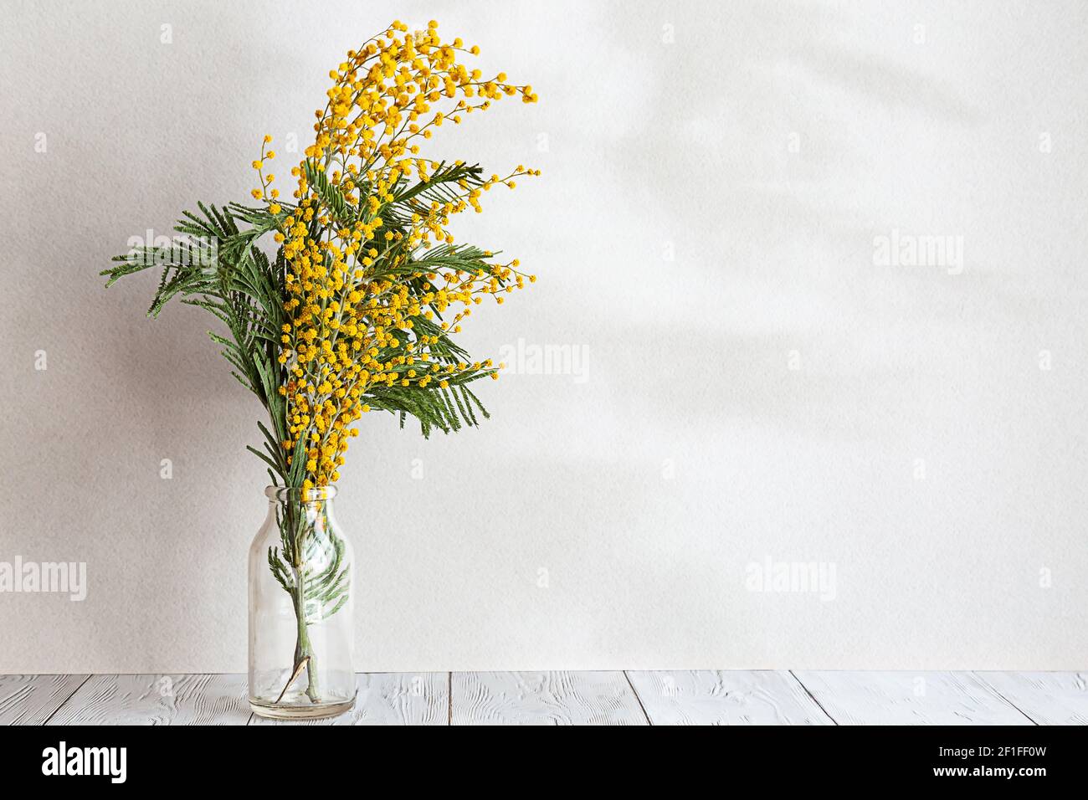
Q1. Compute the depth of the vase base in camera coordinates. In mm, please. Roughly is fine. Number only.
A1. 900

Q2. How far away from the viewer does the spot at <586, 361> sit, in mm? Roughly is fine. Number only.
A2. 1002

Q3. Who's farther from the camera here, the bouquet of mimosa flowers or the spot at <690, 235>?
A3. spot at <690, 235>

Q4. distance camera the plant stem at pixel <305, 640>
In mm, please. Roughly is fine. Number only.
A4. 900

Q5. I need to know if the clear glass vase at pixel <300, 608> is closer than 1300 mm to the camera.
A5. yes

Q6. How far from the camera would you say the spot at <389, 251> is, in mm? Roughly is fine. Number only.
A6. 883

